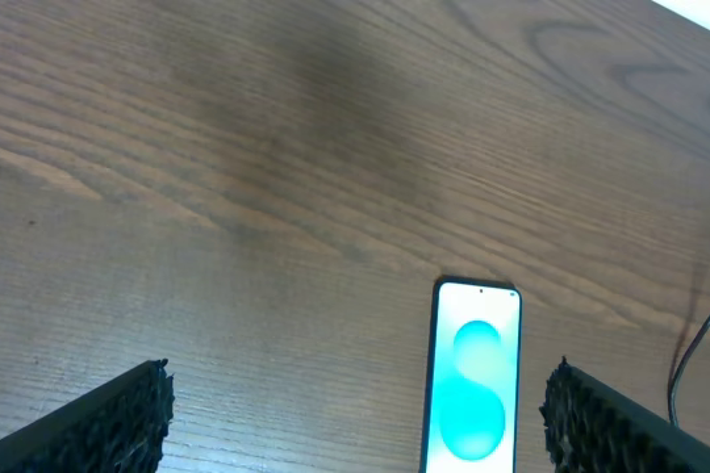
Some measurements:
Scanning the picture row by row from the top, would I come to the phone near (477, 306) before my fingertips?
Yes
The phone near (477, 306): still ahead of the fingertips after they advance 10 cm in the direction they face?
Yes
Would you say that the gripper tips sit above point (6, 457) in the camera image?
Yes
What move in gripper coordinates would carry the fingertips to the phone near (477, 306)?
Right 9.0 cm, down 12.2 cm, forward 20.2 cm
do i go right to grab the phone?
Yes
